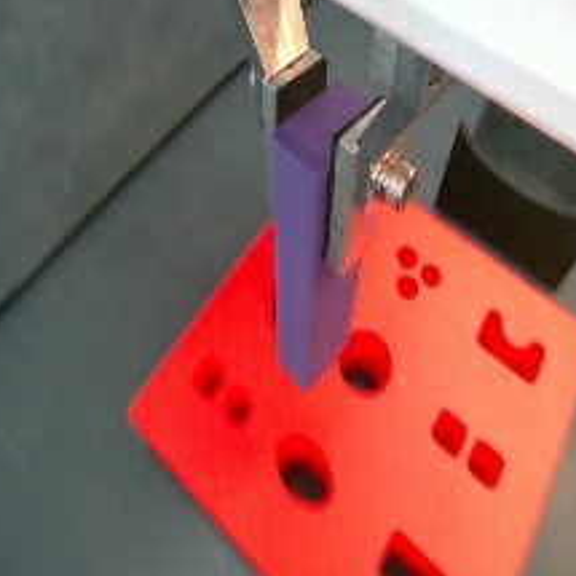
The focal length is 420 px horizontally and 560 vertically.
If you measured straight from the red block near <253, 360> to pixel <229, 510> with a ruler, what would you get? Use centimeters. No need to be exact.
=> roughly 7 cm
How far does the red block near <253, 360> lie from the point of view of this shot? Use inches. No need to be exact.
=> Somewhere near 11 in.
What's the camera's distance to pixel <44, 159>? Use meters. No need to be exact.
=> Looks like 0.37 m.
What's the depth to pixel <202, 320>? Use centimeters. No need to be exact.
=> 29 cm, roughly.
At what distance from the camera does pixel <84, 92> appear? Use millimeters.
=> I'd say 386 mm.
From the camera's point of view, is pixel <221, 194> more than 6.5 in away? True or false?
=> true
